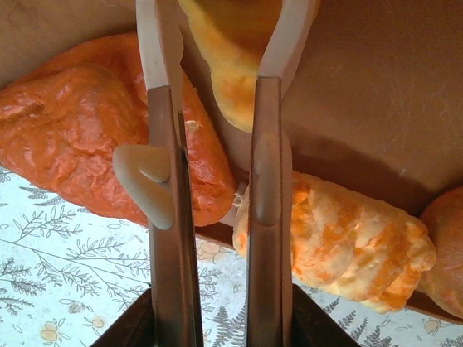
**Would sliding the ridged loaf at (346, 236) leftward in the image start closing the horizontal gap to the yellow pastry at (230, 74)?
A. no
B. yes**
B.

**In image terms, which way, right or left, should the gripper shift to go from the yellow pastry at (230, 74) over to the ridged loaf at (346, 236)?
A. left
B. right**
B.

